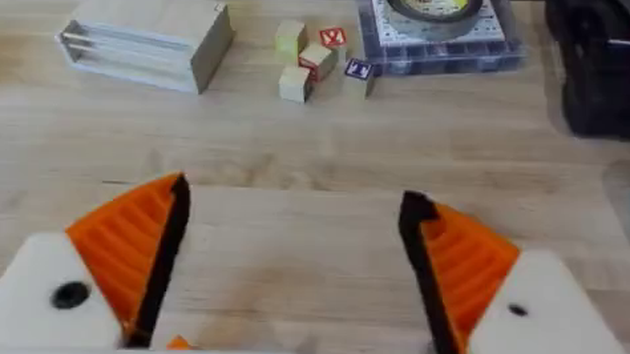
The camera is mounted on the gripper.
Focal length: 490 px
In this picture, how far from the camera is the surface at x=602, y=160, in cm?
52.9 centimetres
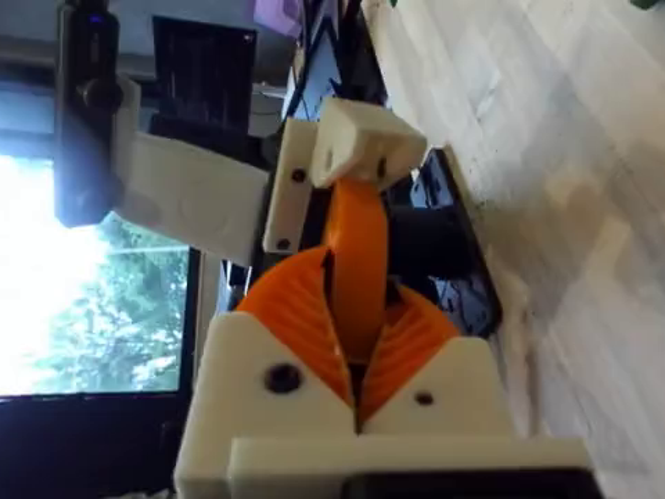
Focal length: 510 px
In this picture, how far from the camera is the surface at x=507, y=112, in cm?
39.4 centimetres
